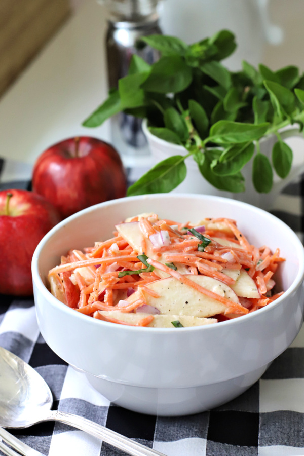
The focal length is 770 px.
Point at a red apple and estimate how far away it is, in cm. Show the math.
Pixel: (79, 175)
Edges: (32, 180), (123, 169)
Apparent span = √((123 − 32)² + (180 − 169)²) = 92 px
True span ≈ 7.1 cm
Depth = focal length × true span ÷ apparent span = 770 × 7.1 ÷ 92 = 59.4 cm
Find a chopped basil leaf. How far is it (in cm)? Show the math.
Pixel: (138, 271)
Edges: (118, 276), (148, 263)
Apparent span = √((148 − 118)² + (276 − 263)²) = 33 px
True span ≈ 1.8 cm
Depth = focal length × true span ÷ apparent span = 770 × 1.8 ÷ 33 = 42.0 cm
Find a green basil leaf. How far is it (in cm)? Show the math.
Pixel: (161, 177)
Edges: (127, 195), (185, 164)
Apparent span = √((185 − 127)² + (195 − 164)²) = 66 px
True span ≈ 4.2 cm
Depth = focal length × true span ÷ apparent span = 770 × 4.2 ÷ 66 = 49.0 cm
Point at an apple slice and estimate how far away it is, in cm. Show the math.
Pixel: (157, 318)
Edges: (99, 312), (216, 321)
Apparent span = √((216 − 99)² + (321 − 312)²) = 117 px
True span ≈ 6.1 cm
Depth = focal length × true span ÷ apparent span = 770 × 6.1 ÷ 117 = 40.1 cm
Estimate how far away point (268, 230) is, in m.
0.471
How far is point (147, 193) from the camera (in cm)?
50.5
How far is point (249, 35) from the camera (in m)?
0.745
